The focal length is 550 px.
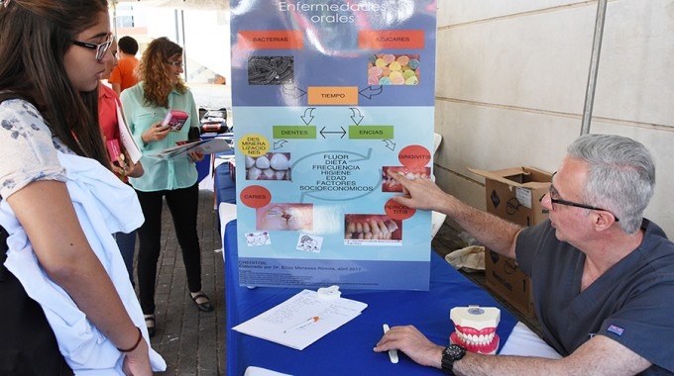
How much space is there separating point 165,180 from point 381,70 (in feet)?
5.83

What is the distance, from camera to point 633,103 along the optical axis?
2703mm

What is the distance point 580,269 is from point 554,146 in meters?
2.09

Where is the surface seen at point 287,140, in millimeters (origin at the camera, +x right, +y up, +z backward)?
(-149, 146, -1658)

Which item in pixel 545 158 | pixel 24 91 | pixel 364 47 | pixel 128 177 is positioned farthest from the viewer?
pixel 545 158

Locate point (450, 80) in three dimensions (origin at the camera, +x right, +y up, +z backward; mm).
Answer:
(1035, 980, -4977)

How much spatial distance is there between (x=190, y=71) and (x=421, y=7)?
1491 cm

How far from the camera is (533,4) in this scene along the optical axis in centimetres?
355

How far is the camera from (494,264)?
3.51 m

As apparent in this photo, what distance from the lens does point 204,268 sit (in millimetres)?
4211

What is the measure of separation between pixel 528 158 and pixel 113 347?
10.4ft

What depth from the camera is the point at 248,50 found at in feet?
5.32

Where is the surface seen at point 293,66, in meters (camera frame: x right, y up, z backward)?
(-0.13, 0.36, -1.63)

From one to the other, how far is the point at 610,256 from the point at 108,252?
1.17 m

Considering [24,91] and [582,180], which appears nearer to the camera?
[24,91]

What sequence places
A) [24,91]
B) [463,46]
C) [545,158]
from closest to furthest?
[24,91] → [545,158] → [463,46]

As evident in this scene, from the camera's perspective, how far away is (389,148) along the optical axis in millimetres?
1646

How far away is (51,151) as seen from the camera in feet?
3.15

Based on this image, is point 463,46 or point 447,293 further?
point 463,46

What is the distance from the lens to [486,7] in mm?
4258

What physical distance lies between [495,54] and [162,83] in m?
2.47

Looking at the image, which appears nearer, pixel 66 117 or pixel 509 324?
pixel 66 117

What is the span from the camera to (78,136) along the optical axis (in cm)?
111
